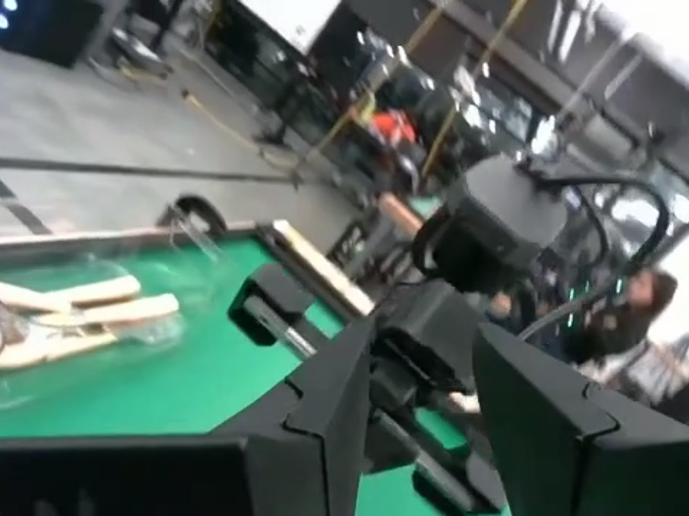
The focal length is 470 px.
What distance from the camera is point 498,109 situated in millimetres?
4401

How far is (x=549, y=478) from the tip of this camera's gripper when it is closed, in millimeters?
45

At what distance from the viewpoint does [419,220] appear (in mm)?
2202

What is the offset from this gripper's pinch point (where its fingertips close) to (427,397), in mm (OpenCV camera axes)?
(25, 53, 131)

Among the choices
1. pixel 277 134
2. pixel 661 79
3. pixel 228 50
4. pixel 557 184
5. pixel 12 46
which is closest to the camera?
pixel 557 184

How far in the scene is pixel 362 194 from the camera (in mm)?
4698

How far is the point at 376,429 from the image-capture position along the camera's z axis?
0.745 ft

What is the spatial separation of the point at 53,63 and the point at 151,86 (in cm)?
86.1

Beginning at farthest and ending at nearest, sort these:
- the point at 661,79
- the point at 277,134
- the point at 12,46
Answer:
1. the point at 277,134
2. the point at 661,79
3. the point at 12,46

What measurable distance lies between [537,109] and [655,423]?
4795mm

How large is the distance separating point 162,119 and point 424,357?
363.9 centimetres

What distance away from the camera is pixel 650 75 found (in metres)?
3.81

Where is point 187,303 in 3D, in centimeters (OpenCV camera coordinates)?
(-19.5, 5.7, 59.6)

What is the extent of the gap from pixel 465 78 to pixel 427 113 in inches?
20.35

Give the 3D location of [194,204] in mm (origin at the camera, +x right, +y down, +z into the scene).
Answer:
(-243, -88, 780)

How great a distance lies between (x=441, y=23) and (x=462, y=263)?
4898 mm

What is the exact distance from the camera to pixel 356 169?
4695 millimetres

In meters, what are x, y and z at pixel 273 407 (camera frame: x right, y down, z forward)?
(-0.010, 0.021, 0.066)

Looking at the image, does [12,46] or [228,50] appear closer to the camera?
[12,46]

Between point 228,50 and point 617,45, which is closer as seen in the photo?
point 617,45

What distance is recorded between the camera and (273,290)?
0.841ft

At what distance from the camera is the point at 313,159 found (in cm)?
477.4

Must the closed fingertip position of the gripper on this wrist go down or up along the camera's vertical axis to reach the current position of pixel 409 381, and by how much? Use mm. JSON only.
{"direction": "down", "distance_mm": 43}

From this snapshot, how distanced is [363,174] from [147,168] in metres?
2.39

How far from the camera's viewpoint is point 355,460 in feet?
0.27

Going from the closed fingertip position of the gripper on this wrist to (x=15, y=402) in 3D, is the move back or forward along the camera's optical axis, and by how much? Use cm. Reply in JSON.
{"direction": "forward", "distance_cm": 27.3}

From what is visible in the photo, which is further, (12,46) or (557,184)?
(12,46)
